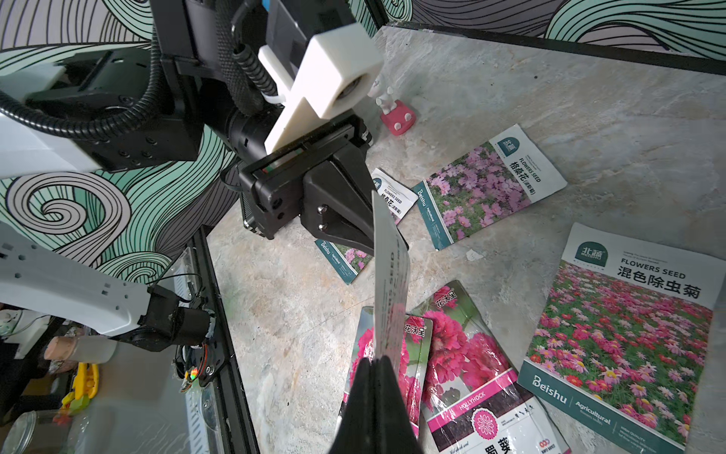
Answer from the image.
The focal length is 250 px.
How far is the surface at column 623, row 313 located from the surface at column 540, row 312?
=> Roughly 6.7cm
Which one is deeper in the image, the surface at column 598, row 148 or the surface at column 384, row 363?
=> The surface at column 598, row 148
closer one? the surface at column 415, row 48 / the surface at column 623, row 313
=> The surface at column 623, row 313
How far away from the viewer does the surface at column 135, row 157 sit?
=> Roughly 18.4cm
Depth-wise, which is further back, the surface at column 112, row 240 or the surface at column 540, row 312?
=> The surface at column 112, row 240
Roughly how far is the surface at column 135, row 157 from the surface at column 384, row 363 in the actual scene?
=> Roughly 21.8cm
